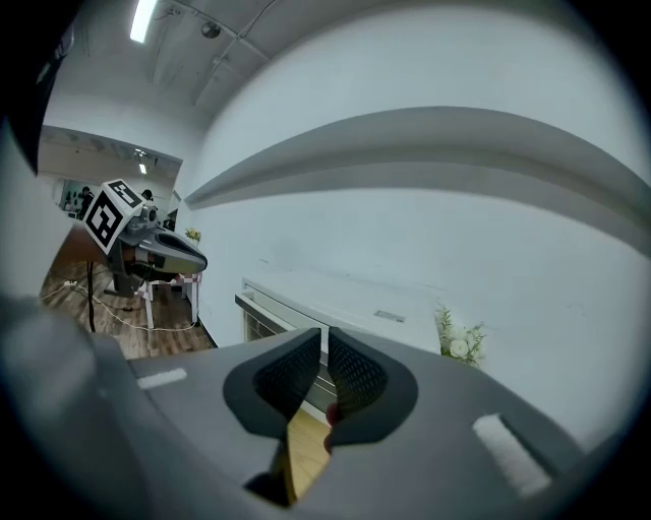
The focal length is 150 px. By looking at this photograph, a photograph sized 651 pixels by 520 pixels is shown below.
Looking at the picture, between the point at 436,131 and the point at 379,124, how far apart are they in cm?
16.5

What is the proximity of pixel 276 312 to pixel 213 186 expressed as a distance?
4.836ft

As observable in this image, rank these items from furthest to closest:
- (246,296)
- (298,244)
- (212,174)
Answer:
(212,174)
(298,244)
(246,296)

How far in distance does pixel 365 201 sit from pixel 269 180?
0.604 metres

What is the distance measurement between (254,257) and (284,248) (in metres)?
0.249

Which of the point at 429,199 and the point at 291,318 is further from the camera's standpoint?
the point at 429,199

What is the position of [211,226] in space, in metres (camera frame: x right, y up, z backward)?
(-1.124, 0.279, -1.301)

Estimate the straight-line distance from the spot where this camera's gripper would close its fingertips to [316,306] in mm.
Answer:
148

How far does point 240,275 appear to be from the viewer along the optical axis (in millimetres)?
899

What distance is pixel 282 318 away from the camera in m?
0.281

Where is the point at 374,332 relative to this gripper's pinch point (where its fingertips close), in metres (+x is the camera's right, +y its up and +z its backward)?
(0.071, -0.048, -0.076)

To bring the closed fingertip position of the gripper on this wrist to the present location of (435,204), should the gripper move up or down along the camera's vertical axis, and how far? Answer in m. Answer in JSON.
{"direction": "up", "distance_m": 0.198}

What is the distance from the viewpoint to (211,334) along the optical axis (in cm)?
125.5

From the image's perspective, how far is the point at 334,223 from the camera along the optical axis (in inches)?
21.72

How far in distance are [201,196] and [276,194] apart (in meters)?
1.611

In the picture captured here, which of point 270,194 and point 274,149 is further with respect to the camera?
point 270,194

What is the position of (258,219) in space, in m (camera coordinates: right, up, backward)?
(-0.375, 0.201, -0.818)

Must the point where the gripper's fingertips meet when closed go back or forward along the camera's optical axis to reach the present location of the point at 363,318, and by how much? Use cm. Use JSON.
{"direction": "forward", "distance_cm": 11.4}

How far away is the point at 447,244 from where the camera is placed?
35.4cm

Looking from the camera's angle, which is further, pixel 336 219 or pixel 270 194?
pixel 270 194

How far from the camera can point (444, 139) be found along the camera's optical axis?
1.057 ft

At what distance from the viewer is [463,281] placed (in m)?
0.324

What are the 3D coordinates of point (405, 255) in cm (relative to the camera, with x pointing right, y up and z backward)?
(23.1, 0.0, -41.5)

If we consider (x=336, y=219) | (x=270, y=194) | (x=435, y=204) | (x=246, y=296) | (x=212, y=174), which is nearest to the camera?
(x=246, y=296)

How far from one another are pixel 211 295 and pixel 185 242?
135.8 cm

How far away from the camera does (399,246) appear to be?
1.399 ft

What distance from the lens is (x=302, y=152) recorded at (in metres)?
0.581
